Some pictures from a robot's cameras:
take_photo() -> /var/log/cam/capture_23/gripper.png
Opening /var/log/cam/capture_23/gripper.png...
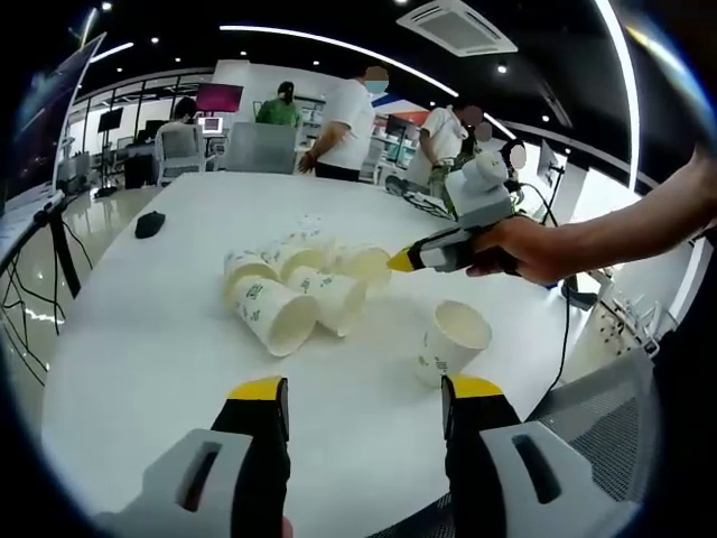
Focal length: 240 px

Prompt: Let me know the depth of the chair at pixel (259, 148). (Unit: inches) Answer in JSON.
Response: {"result_in": 51.0}

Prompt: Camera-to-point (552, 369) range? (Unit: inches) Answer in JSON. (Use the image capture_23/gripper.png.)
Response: {"result_in": 12.0}

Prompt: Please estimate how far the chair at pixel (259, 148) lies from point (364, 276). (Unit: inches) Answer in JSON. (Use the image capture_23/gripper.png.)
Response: {"result_in": 56.5}

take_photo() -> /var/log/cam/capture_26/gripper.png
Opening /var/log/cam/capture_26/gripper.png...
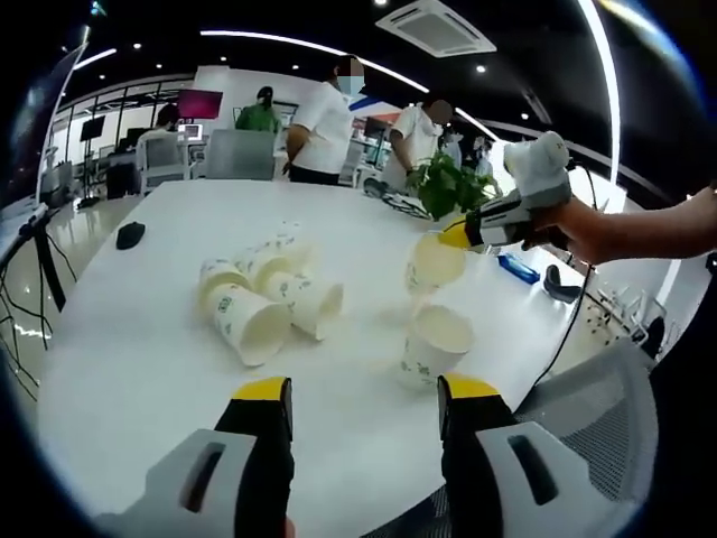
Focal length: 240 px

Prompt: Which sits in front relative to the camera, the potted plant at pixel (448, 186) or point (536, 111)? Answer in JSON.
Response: {"result": "potted plant at pixel (448, 186)"}

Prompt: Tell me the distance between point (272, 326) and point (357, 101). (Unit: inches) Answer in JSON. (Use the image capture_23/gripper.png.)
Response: {"result_in": 49.6}

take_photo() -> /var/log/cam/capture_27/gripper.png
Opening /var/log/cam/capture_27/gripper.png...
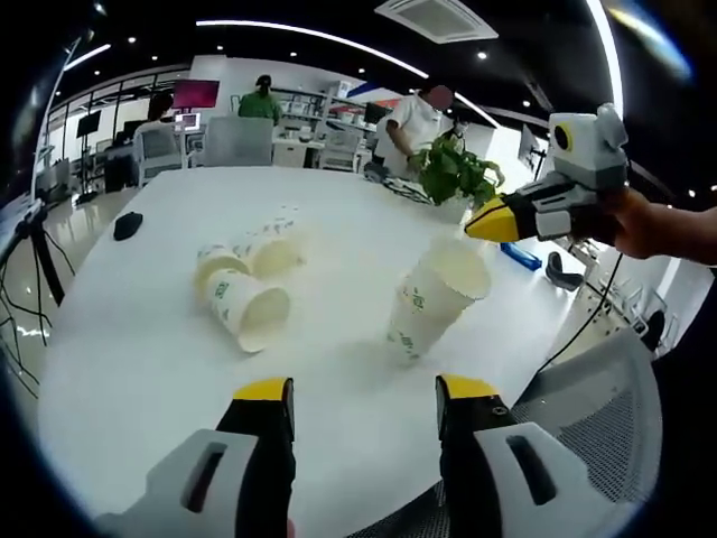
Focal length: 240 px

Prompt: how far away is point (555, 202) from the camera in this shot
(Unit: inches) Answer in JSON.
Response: {"result_in": 6.2}

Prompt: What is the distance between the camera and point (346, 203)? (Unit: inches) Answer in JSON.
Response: {"result_in": 28.2}

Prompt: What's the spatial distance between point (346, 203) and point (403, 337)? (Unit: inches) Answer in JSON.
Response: {"result_in": 22.3}

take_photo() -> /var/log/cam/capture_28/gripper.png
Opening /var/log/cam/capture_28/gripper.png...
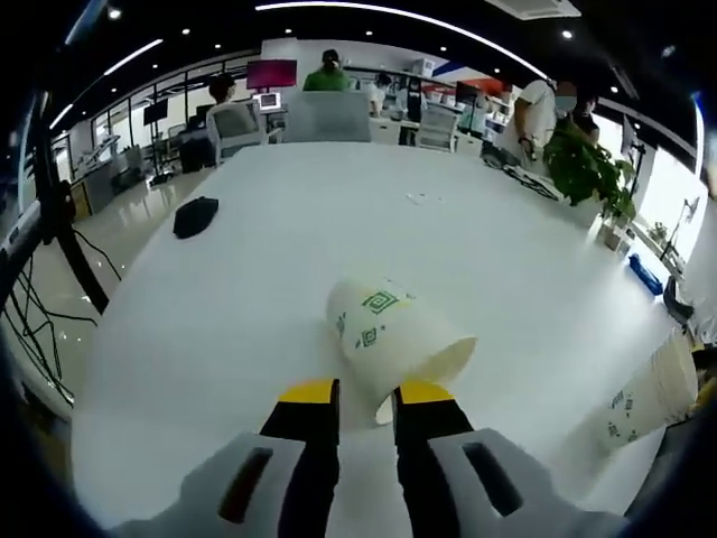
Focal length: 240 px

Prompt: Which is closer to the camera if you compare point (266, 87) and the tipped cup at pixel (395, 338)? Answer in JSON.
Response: {"result": "tipped cup at pixel (395, 338)"}

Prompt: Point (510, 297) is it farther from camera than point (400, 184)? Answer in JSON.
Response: {"result": false}

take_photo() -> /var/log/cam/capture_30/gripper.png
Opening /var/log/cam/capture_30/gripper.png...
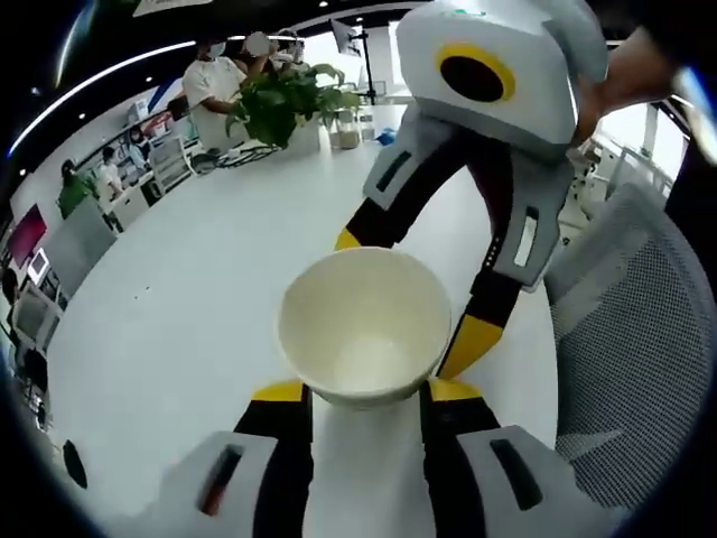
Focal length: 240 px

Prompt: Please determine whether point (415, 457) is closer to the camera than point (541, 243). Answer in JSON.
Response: {"result": false}

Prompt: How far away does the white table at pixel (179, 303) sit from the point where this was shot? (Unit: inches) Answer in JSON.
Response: {"result_in": 10.4}

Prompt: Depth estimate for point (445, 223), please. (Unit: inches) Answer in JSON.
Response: {"result_in": 13.1}

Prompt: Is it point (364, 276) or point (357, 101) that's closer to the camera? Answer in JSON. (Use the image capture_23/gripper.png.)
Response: {"result": "point (364, 276)"}

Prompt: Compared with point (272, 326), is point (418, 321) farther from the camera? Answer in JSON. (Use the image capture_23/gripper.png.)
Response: {"result": true}

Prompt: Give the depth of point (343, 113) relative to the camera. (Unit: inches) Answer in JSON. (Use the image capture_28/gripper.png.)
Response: {"result_in": 46.7}

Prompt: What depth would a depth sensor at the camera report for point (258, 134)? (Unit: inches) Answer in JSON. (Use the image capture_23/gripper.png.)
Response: {"result_in": 49.4}

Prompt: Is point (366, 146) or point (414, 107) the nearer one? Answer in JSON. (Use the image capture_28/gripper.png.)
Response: {"result": "point (366, 146)"}

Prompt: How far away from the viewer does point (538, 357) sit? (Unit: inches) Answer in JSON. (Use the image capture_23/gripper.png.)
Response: {"result_in": 13.0}

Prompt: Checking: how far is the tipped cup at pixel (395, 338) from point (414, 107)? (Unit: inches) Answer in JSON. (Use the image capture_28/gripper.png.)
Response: {"result_in": 173.9}

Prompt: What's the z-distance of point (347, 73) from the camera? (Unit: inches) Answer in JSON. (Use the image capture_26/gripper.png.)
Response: {"result_in": 41.1}

